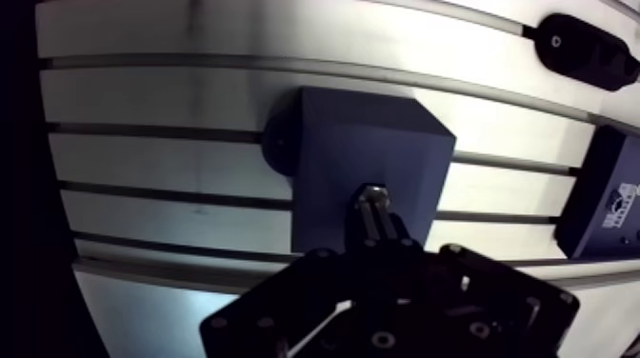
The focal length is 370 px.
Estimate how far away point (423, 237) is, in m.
0.19
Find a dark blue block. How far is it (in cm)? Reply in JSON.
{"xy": [376, 141], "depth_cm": 16.6}
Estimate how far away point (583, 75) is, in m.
0.20
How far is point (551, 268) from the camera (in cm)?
30.8
